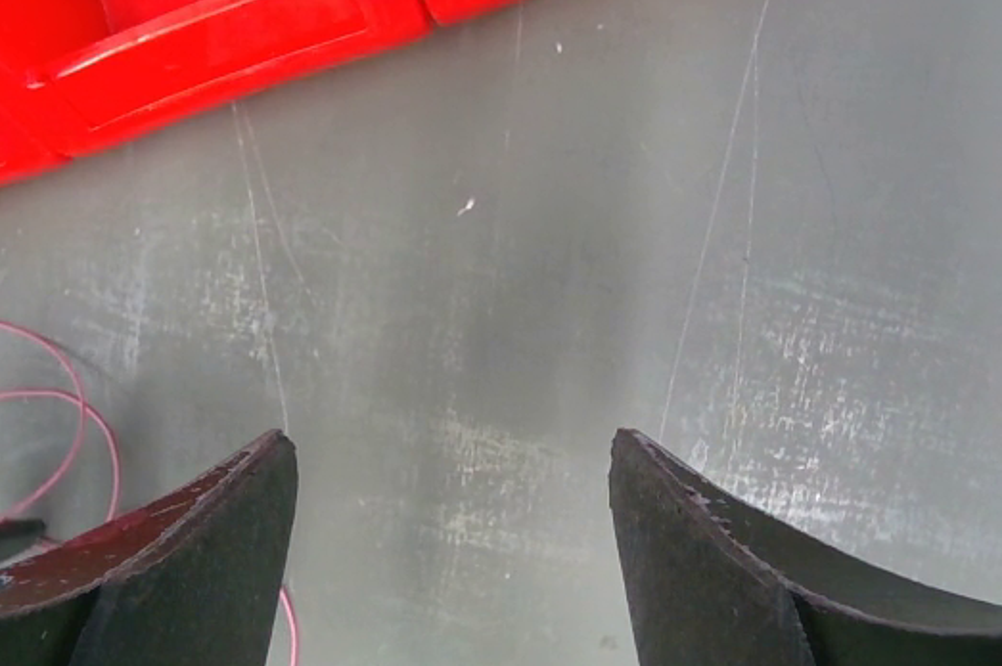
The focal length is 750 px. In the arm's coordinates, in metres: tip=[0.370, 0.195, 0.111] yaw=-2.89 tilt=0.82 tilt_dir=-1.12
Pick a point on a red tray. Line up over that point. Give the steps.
Red tray: at (112, 6)
Where the gripper would land: (518, 388)
Error right in the image ≈ -0.136 m
Error up in the image ≈ 0.125 m
Image right, in the arm's axes = (cos(yaw), sin(yaw)) = (cos(-2.89), sin(-2.89)) = (-0.969, -0.249)
Image up, in the arm's axes = (-sin(yaw), cos(yaw)) = (0.249, -0.969)
Move = error right × image right + error up × image up = -0.136 × (-0.969, -0.249) + 0.125 × (0.249, -0.969) = (0.163, -0.087) m
Goal = tip + move = (0.370, 0.195) + (0.163, -0.087) = (0.533, 0.108) m
Length of the move = √(0.163² + (-0.087)²) = 0.185 m
Lined up before moving (within 0.02 m)? 0.185 ≥ 0.02, so no
